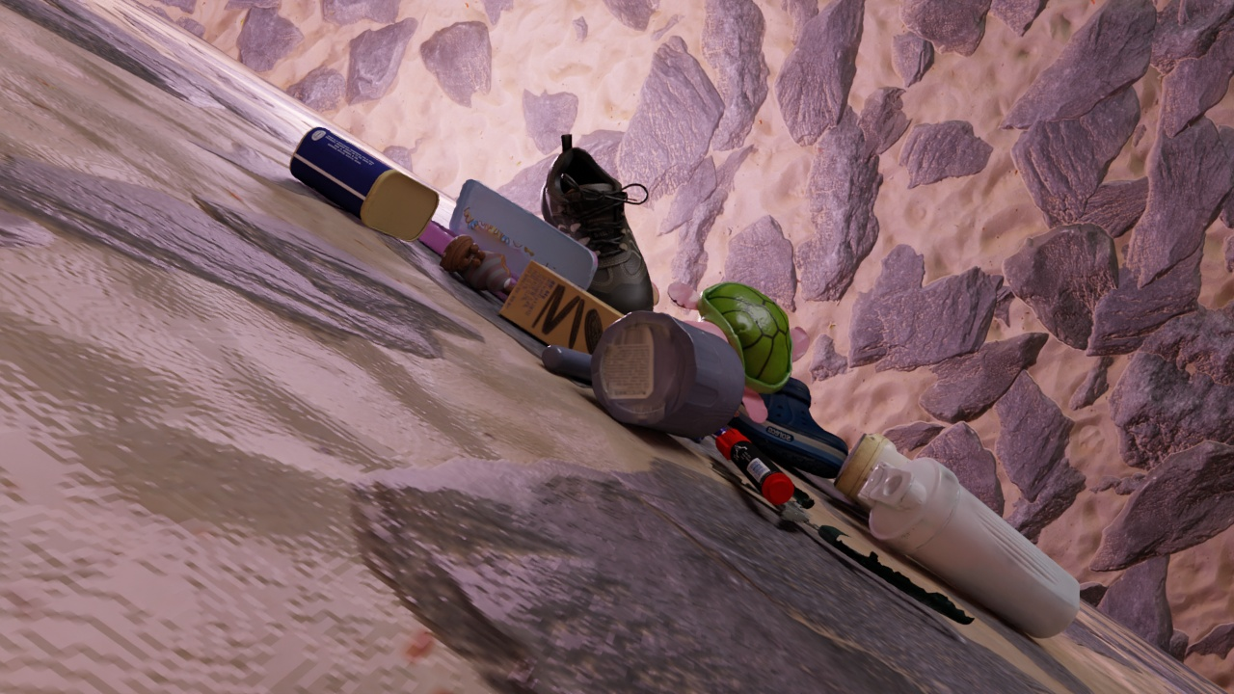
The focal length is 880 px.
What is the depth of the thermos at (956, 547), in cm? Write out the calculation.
Opposite edges: (869, 476), (1079, 610)
Real size parallel to the image plane: about 24.0 cm
Size in the image = sqrt((1079 - 869)^2 + (610 - 476)^2) = 249 px
Distance = focal length * real size / size in the image = 880 * 24.0 / 249 = 84.8 cm
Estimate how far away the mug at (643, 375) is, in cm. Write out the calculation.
Opposite edges: (547, 348), (725, 425)
Real size parallel to the image plane: about 14.2 cm
Size in the image = sqrt((725 - 547)^2 + (425 - 348)^2) = 194 px
Distance = focal length * real size / size in the image = 880 * 14.2 / 194 = 64.4 cm
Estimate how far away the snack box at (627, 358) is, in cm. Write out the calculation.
Opposite edges: (508, 303), (729, 384)
Real size parallel to the image plane: about 20.3 cm
Size in the image = sqrt((729 - 508)^2 + (384 - 303)^2) = 235 px
Distance = focal length * real size / size in the image = 880 * 20.3 / 235 = 76.0 cm
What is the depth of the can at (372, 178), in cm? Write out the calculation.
Opposite edges: (295, 147), (428, 224)
Real size parallel to the image plane: about 14.2 cm
Size in the image = sqrt((428 - 295)^2 + (224 - 147)^2) = 154 px
Distance = focal length * real size / size in the image = 880 * 14.2 / 154 = 81.1 cm
